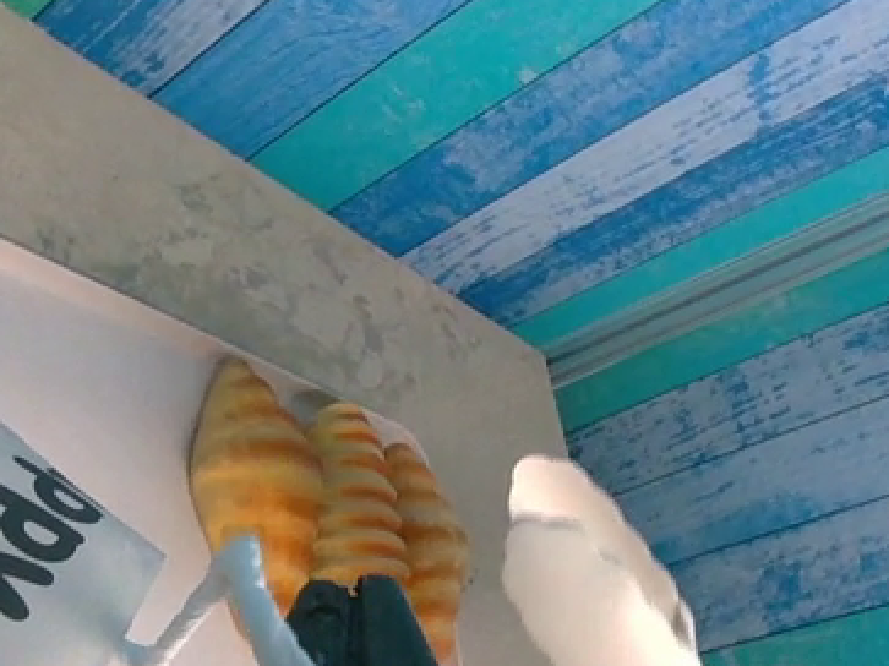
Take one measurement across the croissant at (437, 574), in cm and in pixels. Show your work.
Real size ≈ 12.4 cm
Endpoints: (420, 457), (450, 656)
Size in pixels = √((450 - 420)² + (656 - 457)²) = 201 px
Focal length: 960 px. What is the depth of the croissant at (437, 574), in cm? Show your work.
Distance = focal length × real size / size in pixels = 960 × 12.4 / 201 = 59.2 cm
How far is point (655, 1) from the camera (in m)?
0.643
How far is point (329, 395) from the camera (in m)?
0.627
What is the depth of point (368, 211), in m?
0.786
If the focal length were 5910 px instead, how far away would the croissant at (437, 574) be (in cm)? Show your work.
Distance = focal length × real size / size in pixels = 5910 × 12.4 / 201 = 364.6 cm
